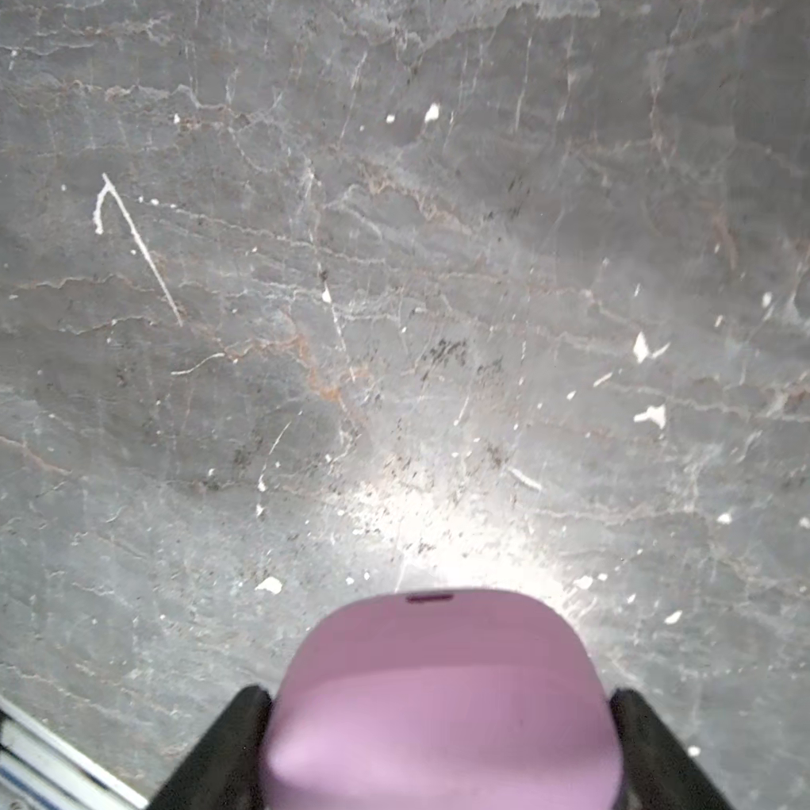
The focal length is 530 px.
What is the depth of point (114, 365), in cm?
26.6
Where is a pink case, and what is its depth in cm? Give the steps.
Location: (443, 747)
Endpoints: (266, 733), (616, 733)
Apparent span = 616 − 266 = 350 px
Physical span ≈ 5.5 cm
Depth = focal length × physical span ÷ apparent span = 530 × 5.5 ÷ 350 = 8.3 cm
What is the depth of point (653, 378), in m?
0.20
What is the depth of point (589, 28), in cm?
17.7
